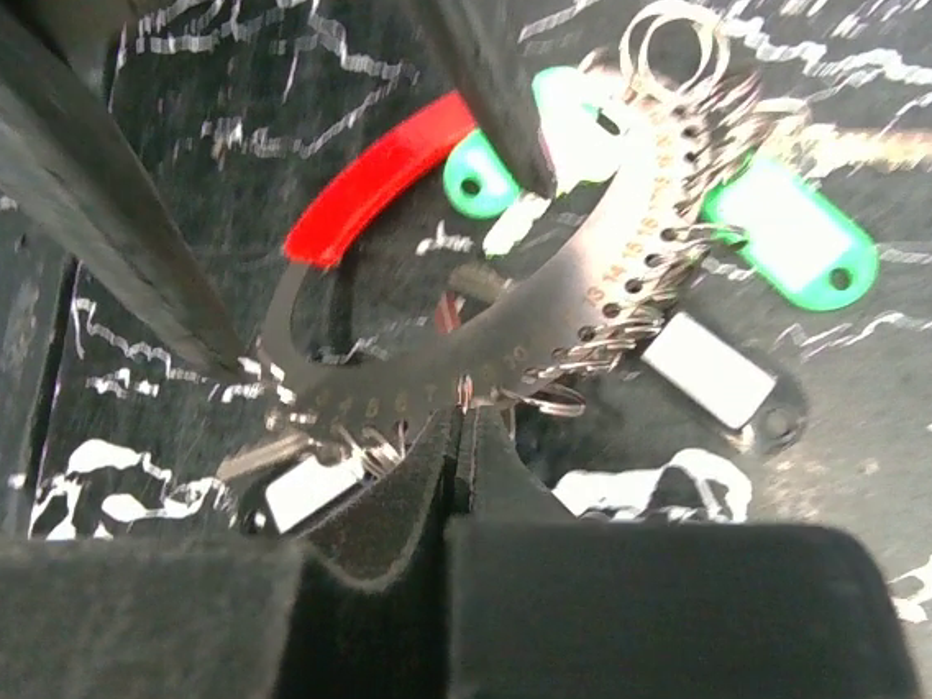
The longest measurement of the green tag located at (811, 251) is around 0.042 metres.
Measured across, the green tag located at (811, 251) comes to 0.024 metres.
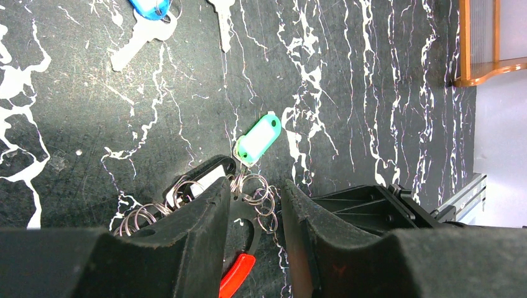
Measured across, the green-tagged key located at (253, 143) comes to 0.022 metres.
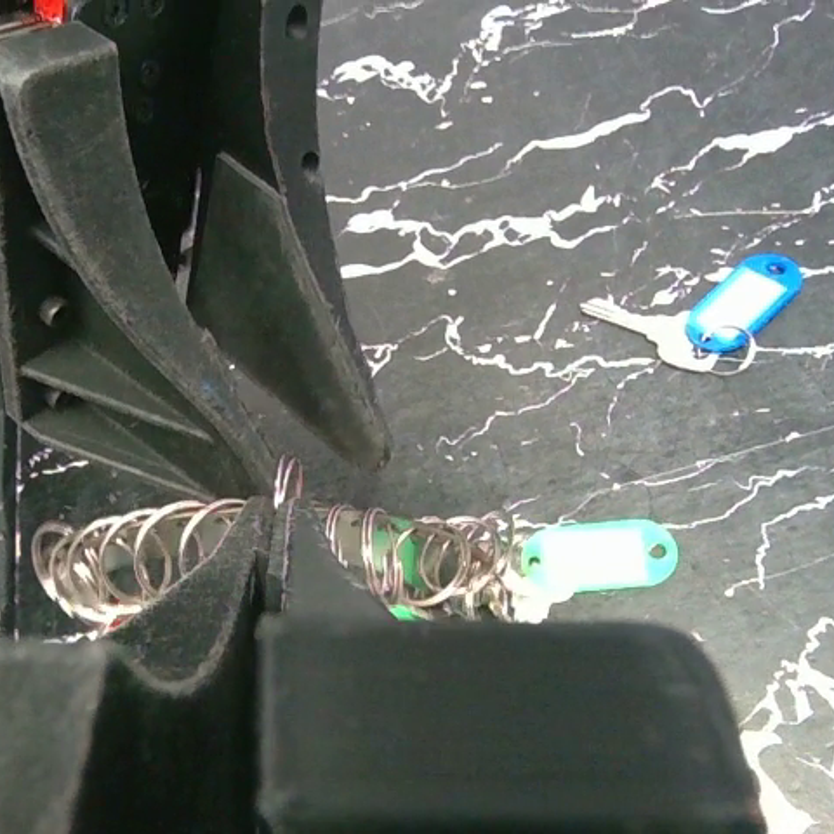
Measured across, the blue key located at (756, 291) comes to 0.022 metres.
